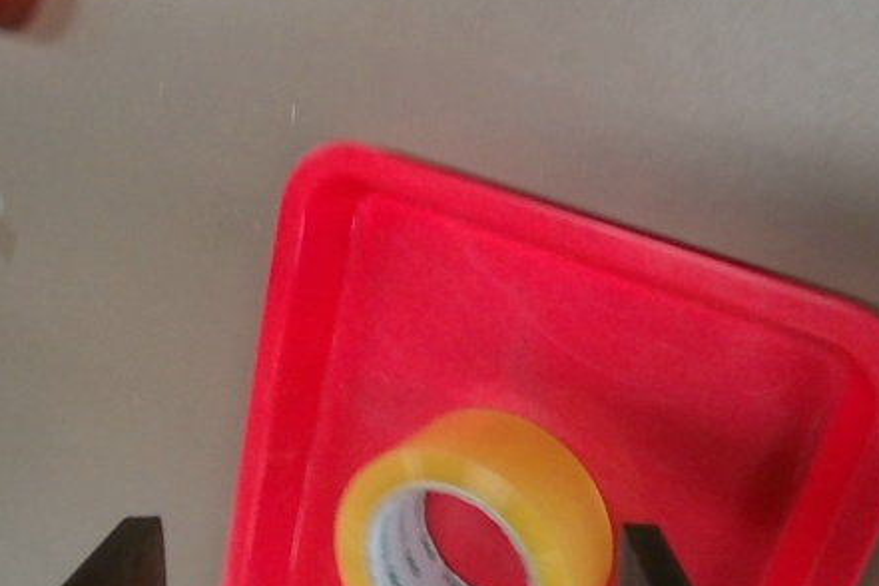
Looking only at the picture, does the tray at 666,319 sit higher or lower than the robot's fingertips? Higher
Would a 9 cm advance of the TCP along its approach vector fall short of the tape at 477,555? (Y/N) Y
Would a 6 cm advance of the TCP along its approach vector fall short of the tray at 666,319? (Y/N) Y
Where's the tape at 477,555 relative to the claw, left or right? Right
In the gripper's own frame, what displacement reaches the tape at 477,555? Right: 2.6 cm; down: 10.4 cm; forward: 19.2 cm
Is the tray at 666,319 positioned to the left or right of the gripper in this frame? Right
